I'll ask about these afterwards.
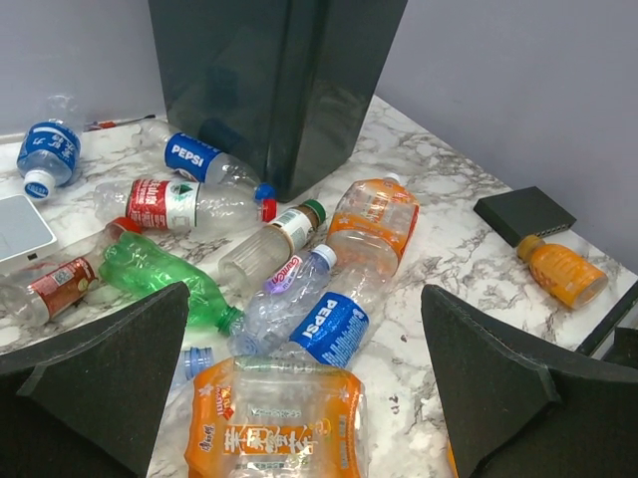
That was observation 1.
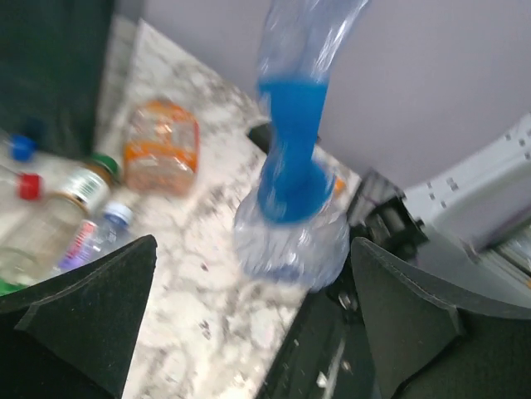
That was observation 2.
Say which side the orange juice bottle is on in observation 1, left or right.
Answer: right
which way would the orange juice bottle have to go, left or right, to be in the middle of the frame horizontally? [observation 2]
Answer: right
